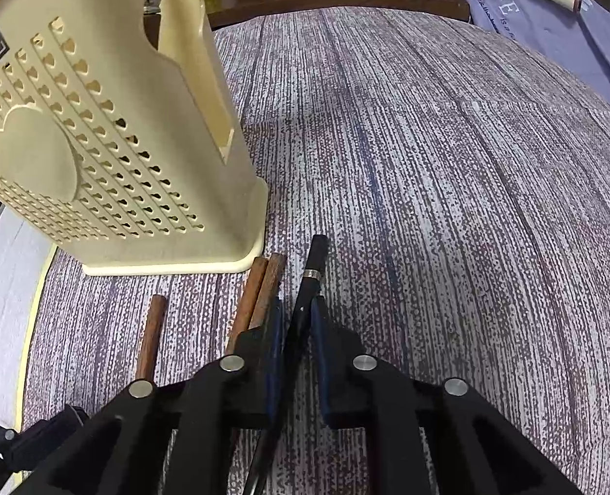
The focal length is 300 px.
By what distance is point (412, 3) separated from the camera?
0.38 meters

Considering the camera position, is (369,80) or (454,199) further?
(369,80)

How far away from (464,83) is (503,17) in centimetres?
38.3

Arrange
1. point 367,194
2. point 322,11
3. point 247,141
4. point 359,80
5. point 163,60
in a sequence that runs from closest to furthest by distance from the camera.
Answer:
point 163,60
point 367,194
point 247,141
point 359,80
point 322,11

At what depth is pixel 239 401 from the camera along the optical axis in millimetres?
70

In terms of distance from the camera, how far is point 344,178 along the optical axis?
0.551 feet

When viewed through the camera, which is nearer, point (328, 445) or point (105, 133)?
point (105, 133)

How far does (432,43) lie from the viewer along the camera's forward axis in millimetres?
250

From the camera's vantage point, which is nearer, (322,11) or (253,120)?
(253,120)

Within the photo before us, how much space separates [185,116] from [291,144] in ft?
0.39

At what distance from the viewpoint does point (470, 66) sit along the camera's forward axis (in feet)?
0.71

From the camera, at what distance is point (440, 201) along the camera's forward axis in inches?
5.89

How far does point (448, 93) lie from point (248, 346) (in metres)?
0.23

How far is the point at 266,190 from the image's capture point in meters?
0.17

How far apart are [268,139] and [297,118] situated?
0.03 m

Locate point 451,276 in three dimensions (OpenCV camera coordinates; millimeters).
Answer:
(68, 14, 128)

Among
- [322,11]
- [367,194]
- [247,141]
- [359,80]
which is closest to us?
[367,194]

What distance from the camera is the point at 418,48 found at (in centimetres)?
24.5

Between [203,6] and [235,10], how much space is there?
0.57 meters

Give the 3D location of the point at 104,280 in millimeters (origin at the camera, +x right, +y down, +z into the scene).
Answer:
(-128, 23, 161)

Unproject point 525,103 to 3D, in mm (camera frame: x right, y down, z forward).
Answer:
(187, -116, 180)

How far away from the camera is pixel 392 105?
19.7 centimetres

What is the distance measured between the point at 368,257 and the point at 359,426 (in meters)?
0.09
